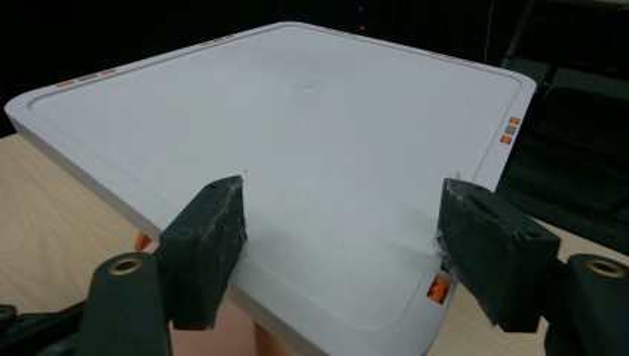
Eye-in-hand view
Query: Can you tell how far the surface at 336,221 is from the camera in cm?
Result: 11.2 cm
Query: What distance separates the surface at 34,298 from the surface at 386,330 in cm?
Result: 32.2 cm
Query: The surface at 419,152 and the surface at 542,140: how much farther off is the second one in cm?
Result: 83.5 cm
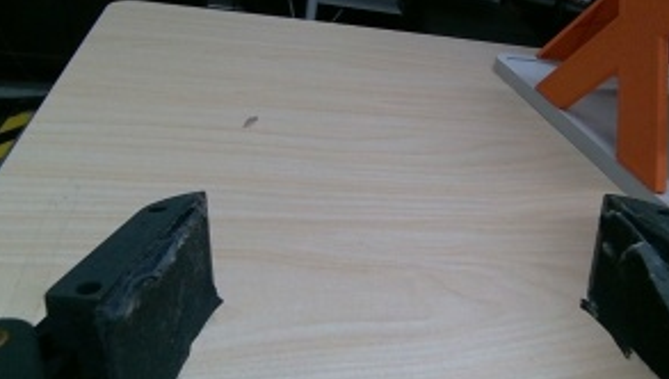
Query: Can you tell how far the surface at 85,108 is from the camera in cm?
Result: 28.6 cm
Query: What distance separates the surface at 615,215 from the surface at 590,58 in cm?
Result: 28.6 cm
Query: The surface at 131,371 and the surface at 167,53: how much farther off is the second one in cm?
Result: 29.7 cm
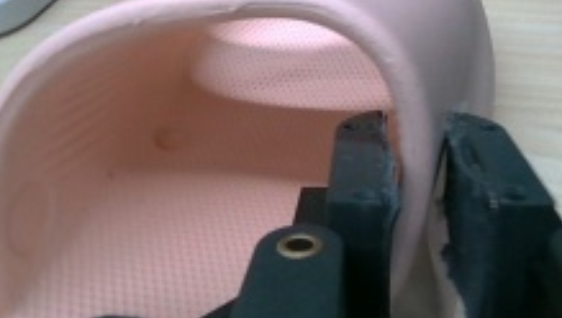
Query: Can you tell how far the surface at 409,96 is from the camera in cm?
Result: 8.0 cm
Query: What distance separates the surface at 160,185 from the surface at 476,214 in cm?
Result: 10.7 cm
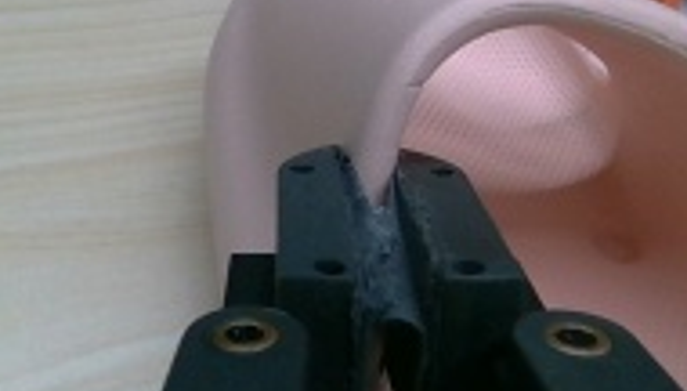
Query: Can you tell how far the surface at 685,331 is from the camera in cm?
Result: 17.2 cm
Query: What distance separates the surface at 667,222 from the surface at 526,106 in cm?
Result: 4.6 cm
